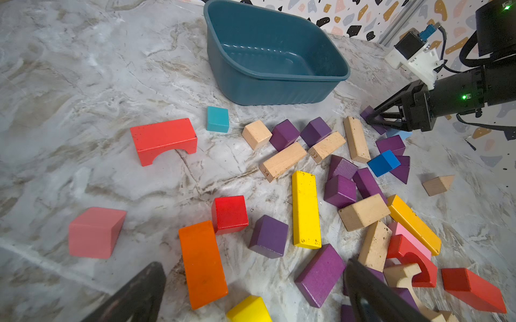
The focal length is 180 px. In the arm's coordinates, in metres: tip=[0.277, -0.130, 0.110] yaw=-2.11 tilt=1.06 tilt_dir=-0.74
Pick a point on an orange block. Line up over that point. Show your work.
Orange block: pixel (202, 264)
Spot straight below the gripper: (223, 275)
Gap right in the image ≈ -0.023 m
Gap up in the image ≈ 0.006 m
Image right, in the arm's axes = (cos(yaw), sin(yaw)) = (cos(-2.11), sin(-2.11)) = (-0.513, -0.858)
Image up, in the arm's axes = (-sin(yaw), cos(yaw)) = (0.858, -0.513)
Move = gap right * image right + gap up * image up = -0.023 * (-0.513, -0.858) + 0.006 * (0.858, -0.513) = (0.017, 0.017) m
Target = tip + move = (0.277, -0.130) + (0.017, 0.017) = (0.294, -0.113) m
Length of the move = sqrt(0.017^2 + 0.017^2) = 0.024 m
Lined up before the move (within 0.02 m)? 0.024 >= 0.02, so no
